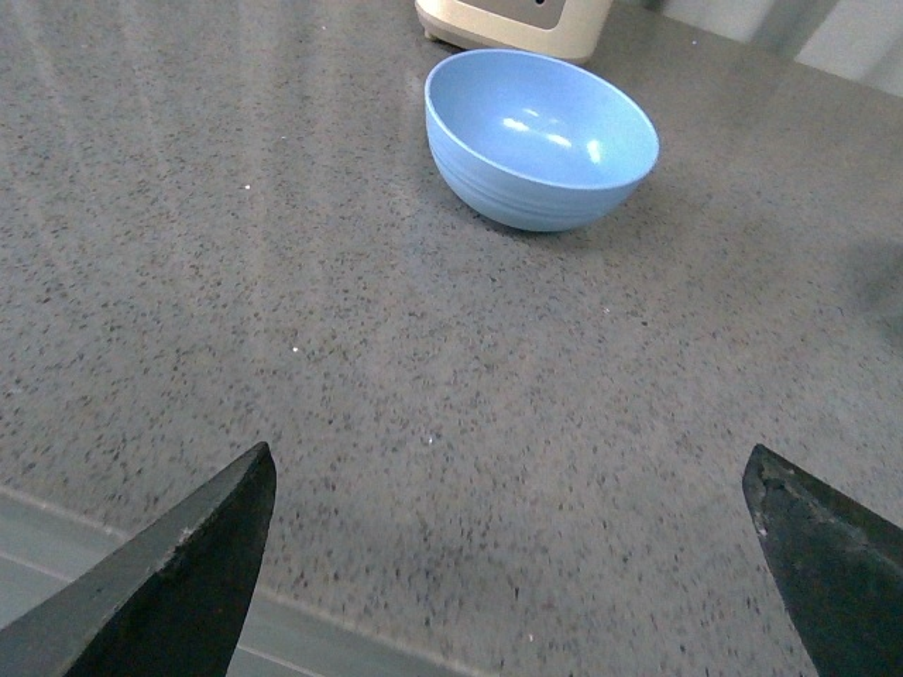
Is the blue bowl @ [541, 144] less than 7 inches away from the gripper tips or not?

no

